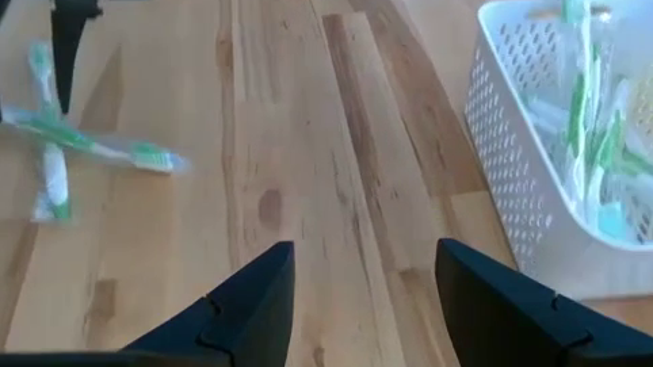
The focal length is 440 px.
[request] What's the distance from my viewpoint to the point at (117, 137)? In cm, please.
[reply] approx. 33.7 centimeters
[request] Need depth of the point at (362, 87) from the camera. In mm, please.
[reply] approx. 371 millimeters
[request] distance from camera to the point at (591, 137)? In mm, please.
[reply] approx. 271 millimeters
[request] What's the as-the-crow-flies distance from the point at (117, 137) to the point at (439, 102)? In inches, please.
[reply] approx. 10.1 inches
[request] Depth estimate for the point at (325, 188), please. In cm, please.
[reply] approx. 30.9 centimeters
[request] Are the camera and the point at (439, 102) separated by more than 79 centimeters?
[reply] no
